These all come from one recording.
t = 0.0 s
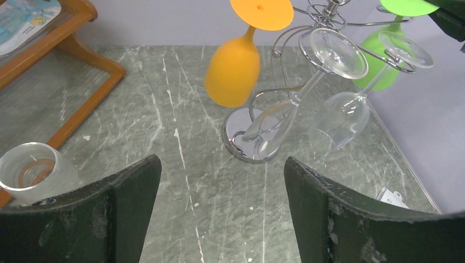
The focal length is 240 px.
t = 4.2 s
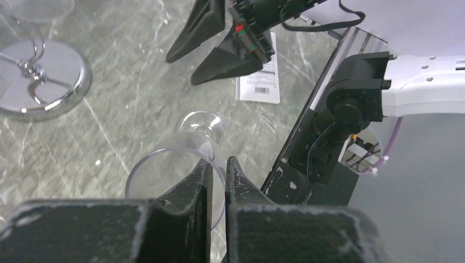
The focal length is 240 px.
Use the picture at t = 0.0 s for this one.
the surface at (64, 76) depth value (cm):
52.8
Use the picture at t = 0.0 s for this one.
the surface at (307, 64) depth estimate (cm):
76.7
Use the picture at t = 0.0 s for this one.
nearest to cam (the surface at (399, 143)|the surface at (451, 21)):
surface at (451, 21)
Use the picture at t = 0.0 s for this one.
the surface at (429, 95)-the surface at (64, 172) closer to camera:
surface at (64, 172)
